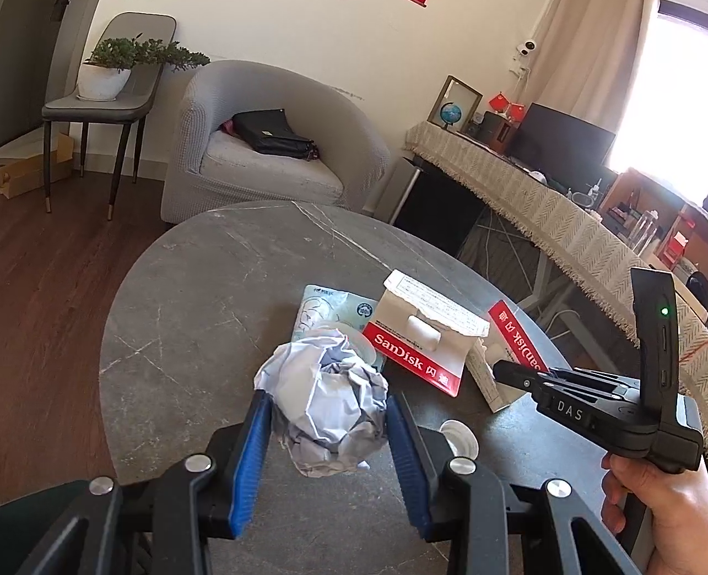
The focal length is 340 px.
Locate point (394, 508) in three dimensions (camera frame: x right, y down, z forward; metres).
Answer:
(0.022, 0.109, 0.142)

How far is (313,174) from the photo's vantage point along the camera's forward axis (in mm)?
1079

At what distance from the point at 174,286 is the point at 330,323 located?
10.6 cm

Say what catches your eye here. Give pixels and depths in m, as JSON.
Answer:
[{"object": "crumpled white paper ball", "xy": [326, 396], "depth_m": 0.108}, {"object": "round grey marble table", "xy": [221, 291], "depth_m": 0.217}]

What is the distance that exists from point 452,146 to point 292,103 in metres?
0.72

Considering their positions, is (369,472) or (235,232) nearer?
(369,472)

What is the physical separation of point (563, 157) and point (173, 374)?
1703 millimetres

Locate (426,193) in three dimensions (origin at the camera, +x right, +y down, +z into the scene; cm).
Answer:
(35.9, -46.4, 159.3)

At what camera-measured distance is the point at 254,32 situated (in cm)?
113.9

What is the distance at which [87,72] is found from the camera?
740 millimetres

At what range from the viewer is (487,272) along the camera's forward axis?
5.486ft

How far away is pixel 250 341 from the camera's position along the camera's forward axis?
193 millimetres

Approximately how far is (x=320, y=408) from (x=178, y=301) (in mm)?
136

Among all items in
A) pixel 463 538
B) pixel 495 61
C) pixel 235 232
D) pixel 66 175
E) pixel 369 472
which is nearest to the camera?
pixel 463 538

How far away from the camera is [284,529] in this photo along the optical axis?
113mm

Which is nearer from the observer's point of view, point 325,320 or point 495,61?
point 325,320

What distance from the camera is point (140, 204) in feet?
3.91

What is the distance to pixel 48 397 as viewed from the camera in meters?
0.47
